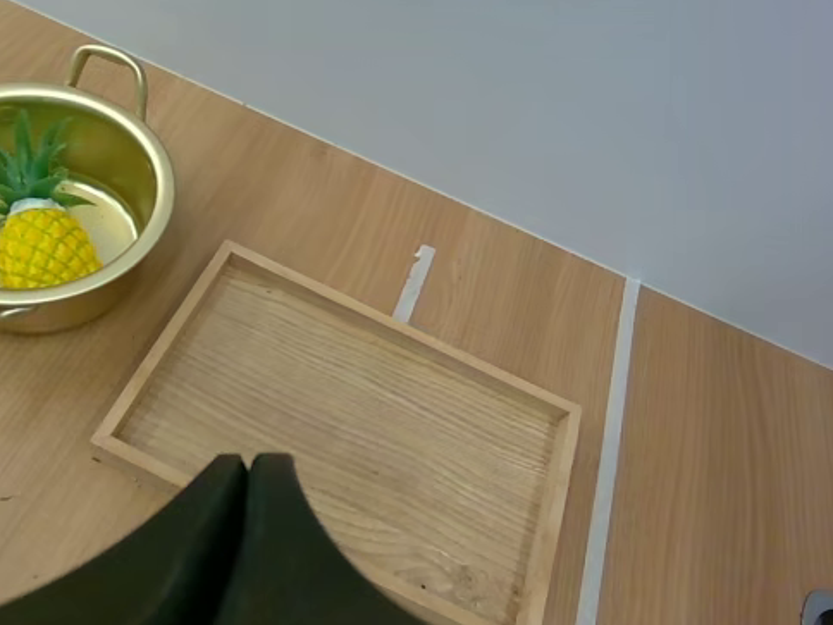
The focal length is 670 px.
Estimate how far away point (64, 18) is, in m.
0.55
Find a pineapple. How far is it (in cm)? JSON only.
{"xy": [42, 247], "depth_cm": 37.4}
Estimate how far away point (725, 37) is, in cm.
36.6
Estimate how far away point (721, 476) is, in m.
0.45
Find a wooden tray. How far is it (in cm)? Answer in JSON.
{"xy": [432, 457], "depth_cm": 40.9}
